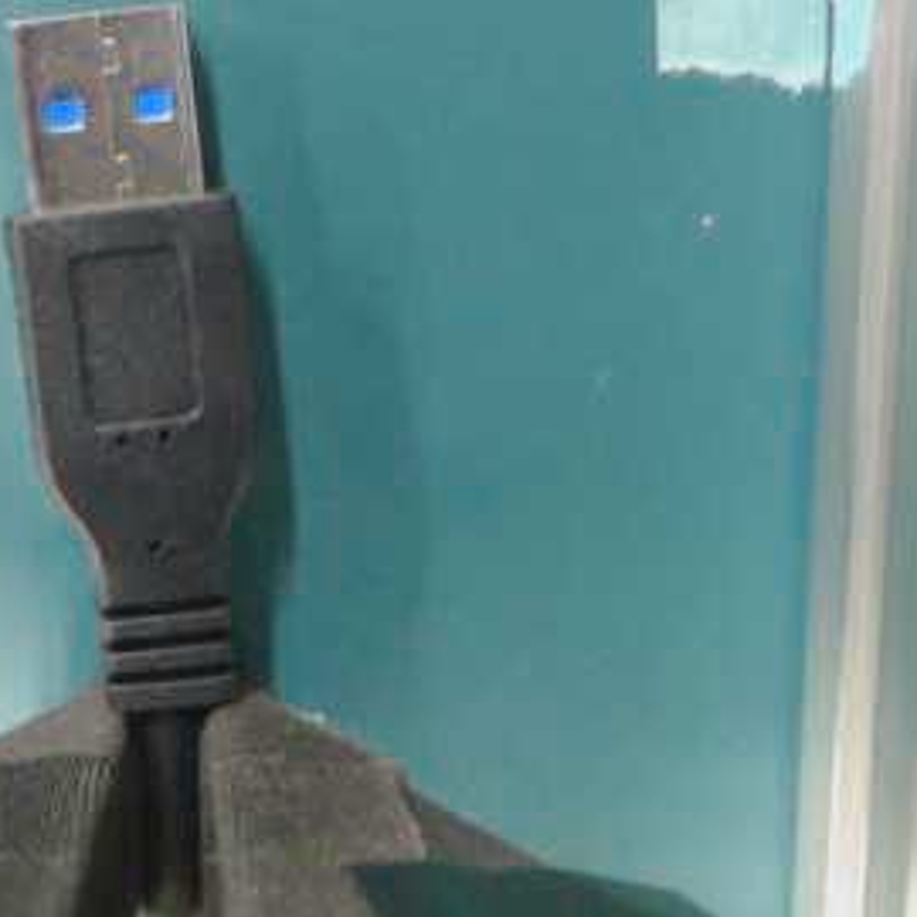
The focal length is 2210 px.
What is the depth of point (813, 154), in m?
0.145
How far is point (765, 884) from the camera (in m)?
0.167
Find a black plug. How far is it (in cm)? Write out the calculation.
Position in the image: (130, 256)
Edges: (30, 373), (249, 347)
Size in the image = √((249 − 30)² + (373 − 347)²) = 221 px
Actual size ≈ 1.5 cm
Depth = focal length × actual size ÷ size in the image = 2210 × 1.5 ÷ 221 = 15.0 cm
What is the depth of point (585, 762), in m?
0.163
